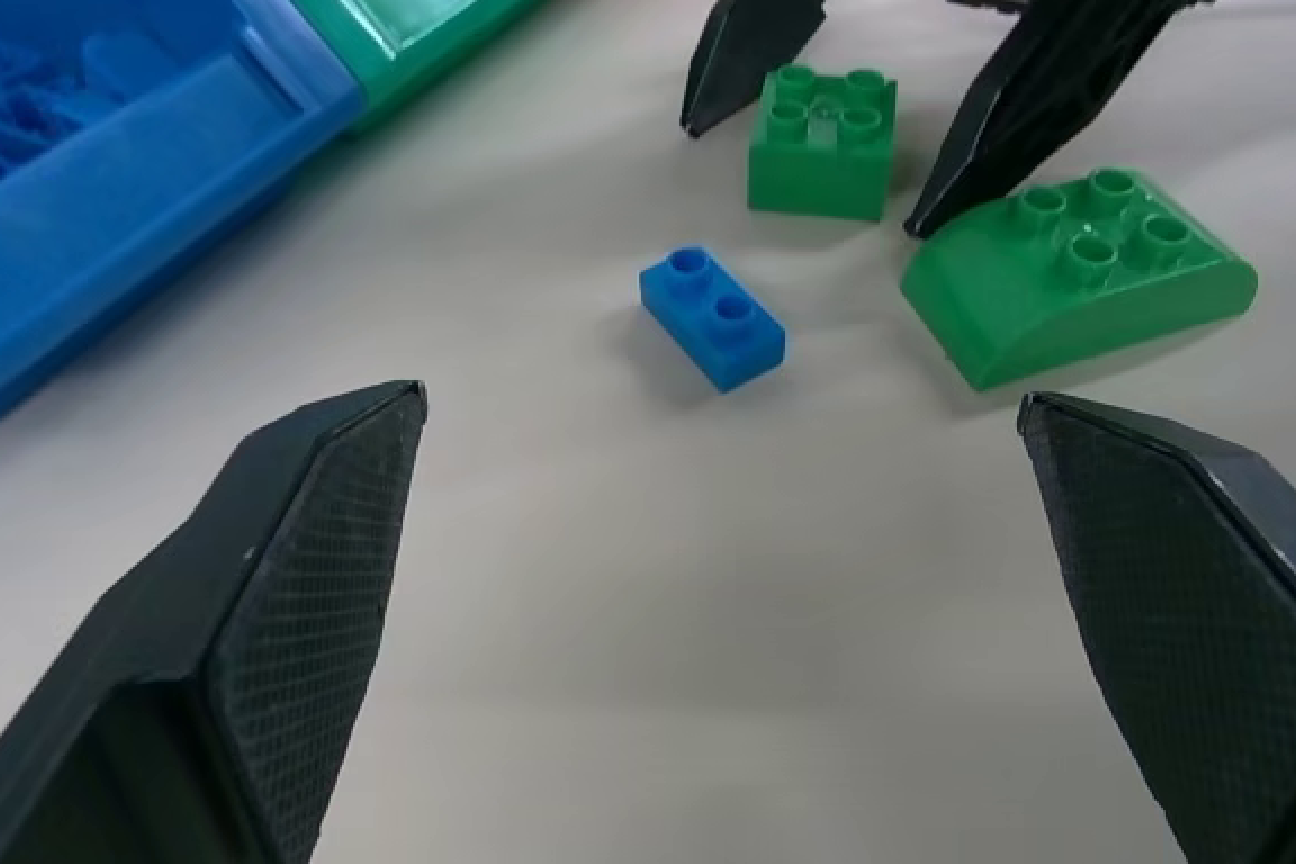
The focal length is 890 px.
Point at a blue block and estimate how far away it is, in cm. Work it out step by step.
Location: (696, 302)
Edges: (657, 264), (763, 371)
Size in pixels = √((763 - 657)² + (371 - 264)²) = 151 px
Real size ≈ 3.1 cm
Distance from the camera = focal length × real size / size in pixels = 890 × 3.1 / 151 = 18.3 cm
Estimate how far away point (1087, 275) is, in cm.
16.0
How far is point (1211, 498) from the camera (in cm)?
7.1
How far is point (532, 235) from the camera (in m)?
0.207
